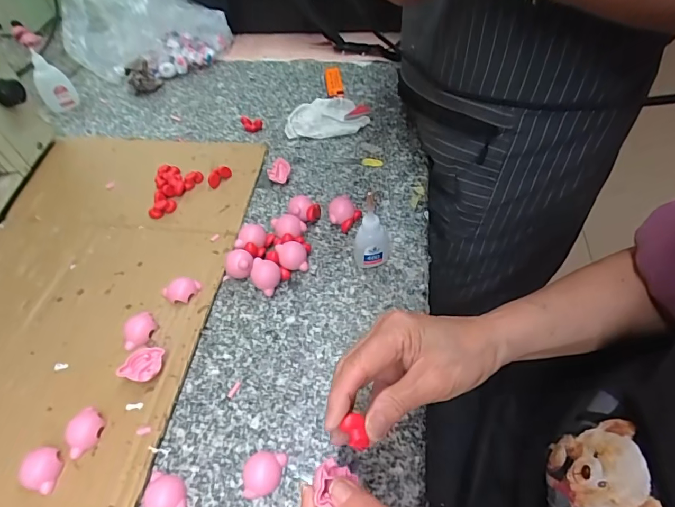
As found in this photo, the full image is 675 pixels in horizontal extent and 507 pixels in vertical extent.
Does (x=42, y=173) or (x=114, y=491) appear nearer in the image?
(x=114, y=491)

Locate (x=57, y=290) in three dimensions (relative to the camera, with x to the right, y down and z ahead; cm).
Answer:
(-28.4, 3.7, 43.5)

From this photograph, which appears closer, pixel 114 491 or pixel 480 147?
pixel 114 491

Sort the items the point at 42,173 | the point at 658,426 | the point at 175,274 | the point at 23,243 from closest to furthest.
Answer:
the point at 658,426, the point at 175,274, the point at 23,243, the point at 42,173

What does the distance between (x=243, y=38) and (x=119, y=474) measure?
0.744 metres

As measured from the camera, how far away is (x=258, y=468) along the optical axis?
12.62 inches

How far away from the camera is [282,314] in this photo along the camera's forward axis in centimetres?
41.0

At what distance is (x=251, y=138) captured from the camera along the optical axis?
0.588 metres

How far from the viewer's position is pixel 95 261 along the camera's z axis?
18.00 inches

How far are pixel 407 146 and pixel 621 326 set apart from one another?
32.8 cm

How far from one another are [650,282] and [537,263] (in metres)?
0.251

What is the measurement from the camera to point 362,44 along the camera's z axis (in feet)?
2.388

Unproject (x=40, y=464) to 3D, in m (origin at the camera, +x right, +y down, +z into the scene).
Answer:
(-0.222, 0.159, 0.322)

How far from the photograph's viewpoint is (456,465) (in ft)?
1.414

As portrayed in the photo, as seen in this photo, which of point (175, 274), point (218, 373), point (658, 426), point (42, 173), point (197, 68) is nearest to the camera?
point (658, 426)

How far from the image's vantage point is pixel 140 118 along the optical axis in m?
0.640

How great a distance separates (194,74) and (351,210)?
0.442 meters

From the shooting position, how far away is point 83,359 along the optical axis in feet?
1.259

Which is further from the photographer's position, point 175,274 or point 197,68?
point 197,68

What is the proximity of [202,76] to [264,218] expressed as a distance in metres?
0.369

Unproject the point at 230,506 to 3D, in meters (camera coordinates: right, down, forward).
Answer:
(-0.078, 0.185, 0.313)

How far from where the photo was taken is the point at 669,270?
0.990 feet

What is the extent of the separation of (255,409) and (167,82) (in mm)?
589
